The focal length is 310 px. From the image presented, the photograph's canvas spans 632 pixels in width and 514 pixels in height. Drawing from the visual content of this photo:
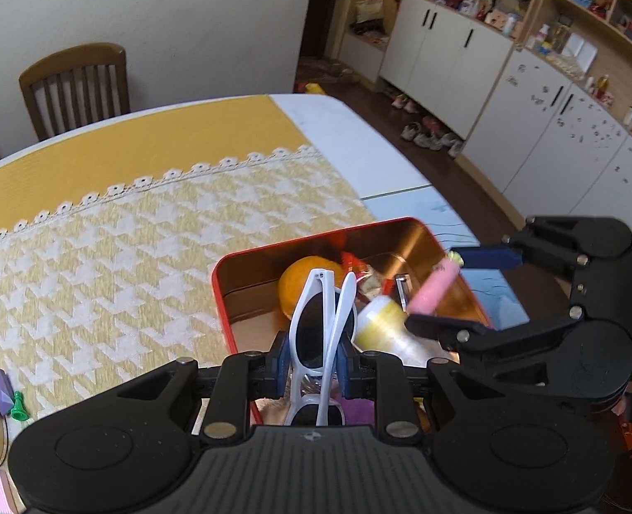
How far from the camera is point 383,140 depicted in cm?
46.2

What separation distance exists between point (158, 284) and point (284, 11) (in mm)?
1154

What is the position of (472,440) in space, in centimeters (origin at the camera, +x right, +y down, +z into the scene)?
(3.4, 3.9, 5.2)

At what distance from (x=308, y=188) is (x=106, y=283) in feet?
0.784

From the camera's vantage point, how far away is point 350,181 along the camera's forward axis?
14.89 inches

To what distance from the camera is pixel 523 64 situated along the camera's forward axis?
47.62 inches

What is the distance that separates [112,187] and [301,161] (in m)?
0.234

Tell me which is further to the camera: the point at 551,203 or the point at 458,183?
the point at 458,183

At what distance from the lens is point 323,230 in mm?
318

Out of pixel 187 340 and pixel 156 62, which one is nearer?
pixel 187 340

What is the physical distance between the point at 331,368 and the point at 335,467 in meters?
0.077

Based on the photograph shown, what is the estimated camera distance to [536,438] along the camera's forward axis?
47 mm

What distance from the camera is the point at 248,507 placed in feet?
0.126

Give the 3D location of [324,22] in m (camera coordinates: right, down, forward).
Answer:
(0.091, -2.233, 2.339)

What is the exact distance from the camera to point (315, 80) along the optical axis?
2.266 m

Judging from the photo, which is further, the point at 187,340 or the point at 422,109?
the point at 422,109

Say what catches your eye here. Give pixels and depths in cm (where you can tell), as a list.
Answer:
- pink tube (433, 287): 19.7 cm
- red tin (220, 278): 20.7 cm
- orange (299, 278)

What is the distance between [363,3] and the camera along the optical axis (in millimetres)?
2100
